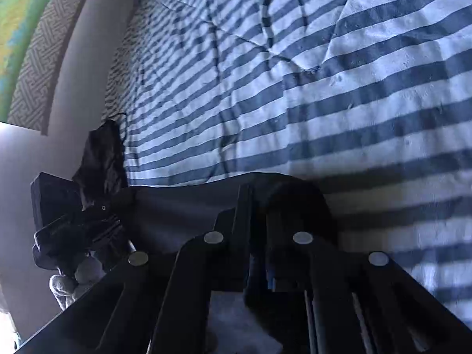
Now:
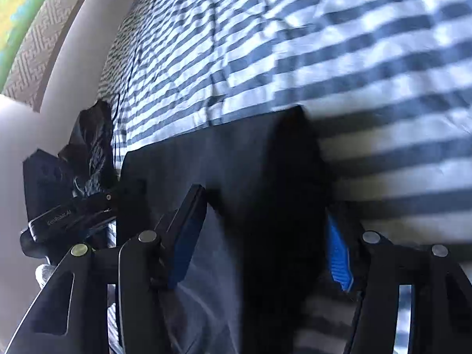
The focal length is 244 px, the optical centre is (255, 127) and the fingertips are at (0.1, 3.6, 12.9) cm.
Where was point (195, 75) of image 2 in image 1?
[203, 107]
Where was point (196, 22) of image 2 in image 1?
[197, 47]
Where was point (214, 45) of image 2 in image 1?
[219, 76]
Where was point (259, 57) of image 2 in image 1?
[268, 99]
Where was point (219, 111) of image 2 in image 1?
[233, 153]
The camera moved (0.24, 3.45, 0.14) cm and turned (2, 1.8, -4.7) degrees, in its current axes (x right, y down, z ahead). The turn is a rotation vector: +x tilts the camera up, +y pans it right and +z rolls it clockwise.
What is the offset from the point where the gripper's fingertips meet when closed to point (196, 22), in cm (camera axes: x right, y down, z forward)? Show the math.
Match in image 1: (197, 47)
Lens distortion: too large to triangulate
Depth ≈ 25.1 cm
Right of the camera ≈ -6.8 cm
Down from the camera ≈ -11.9 cm
From the fingertips = (right, down, depth) − fingertips = (-6.8, -11.9, 25.1) − (0.1, 3.6, 12.9) = (-6.9, -15.5, 12.2) cm
Between the fingers? no
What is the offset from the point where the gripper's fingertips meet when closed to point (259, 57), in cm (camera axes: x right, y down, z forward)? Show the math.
Match in image 1: (268, 99)
Lens distortion: small
With the camera's turn undone = (268, 99) rotated by (-2, -1.8, 4.7) degrees = (262, 108)
Disparity in y = 108 − 57 = 51 px
Pixels from centre = 108 − 127 = -19 px
Depth = (focal length × move down − pixels from centre × move ahead) / disparity = (244 × 3.45 − (-19) × 0.14) / 51 = (841.8 − (-2.66)) / 51 = 844.46 / 51 = 16.6 cm
Right of the camera ≈ 0.2 cm
Down from the camera ≈ -4.9 cm
From the fingertips = (right, down, depth) − fingertips = (0.2, -4.9, 16.6) − (0.1, 3.6, 12.9) = (0.1, -8.5, 3.7) cm
Between the fingers? no
